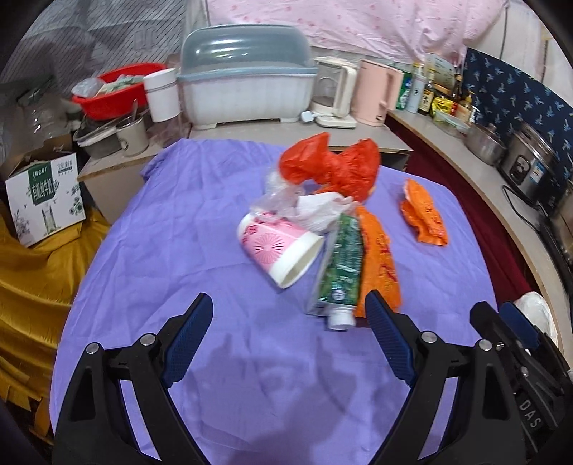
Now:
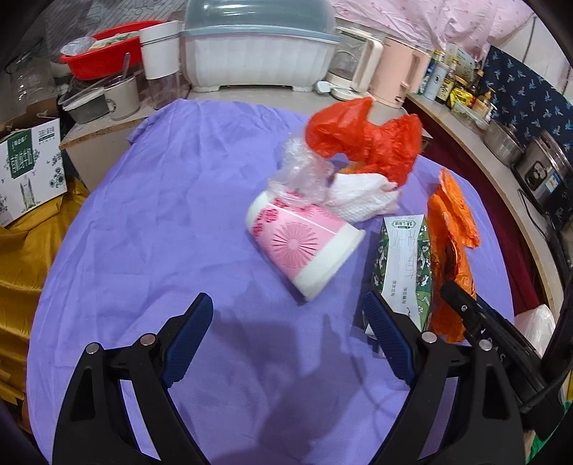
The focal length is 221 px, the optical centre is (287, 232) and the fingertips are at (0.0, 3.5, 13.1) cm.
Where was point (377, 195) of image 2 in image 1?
[334, 208]
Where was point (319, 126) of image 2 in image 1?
[286, 162]
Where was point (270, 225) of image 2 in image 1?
[252, 236]
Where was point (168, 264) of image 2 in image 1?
[182, 268]
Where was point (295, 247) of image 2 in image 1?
[269, 250]
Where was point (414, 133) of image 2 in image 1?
[369, 154]
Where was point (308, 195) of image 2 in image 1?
[280, 213]
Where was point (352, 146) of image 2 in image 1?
[316, 173]
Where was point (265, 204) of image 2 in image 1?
[249, 222]
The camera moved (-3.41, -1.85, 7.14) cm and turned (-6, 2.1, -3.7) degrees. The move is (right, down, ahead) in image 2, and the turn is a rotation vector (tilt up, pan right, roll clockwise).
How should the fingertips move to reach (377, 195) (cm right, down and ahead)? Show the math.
Same point in image 1: (334, 208)
Lens distortion: too large to triangulate
Depth by eye ~ 19.7 cm
Right of the camera ~ 8.6 cm
Down from the camera ~ -3.5 cm
From the fingertips = (right, down, depth) - fingertips = (8.6, -3.5, 19.7) - (0.0, 3.5, 13.1) = (8.6, -7.0, 6.6) cm
Between the fingers? no
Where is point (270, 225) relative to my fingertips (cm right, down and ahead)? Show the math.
Same point in image 1: (252, 236)
Lens distortion: small
Corrected for the turn = (252, 236) rotated by (6, -2.1, 3.7) degrees = (244, 210)
Shift in x = 244 - 270 = -26 px
Pixels from centre = 244 - 287 = -43 px
Depth = (focal length * move right - pixels from centre * move ahead) / shift = (221 * (-3.41) - (-43) * 7.14) / (-26) = (-753.61 - (-307.02)) / (-26) = -446.59 / (-26) = 17.2 cm
Right of the camera = (x - centre x) * depth / focal length = (270 - 287) * 17.2 / 221 = -1.3 cm
Down from the camera = (y - centre y) * depth / focal length = (225 - 232) * 17.2 / 221 = -0.5 cm
From the fingertips = (right, down, depth) - fingertips = (-1.3, -0.5, 17.2) - (0.0, 3.5, 13.1) = (-1.3, -4.0, 4.1) cm
Between the fingers? no
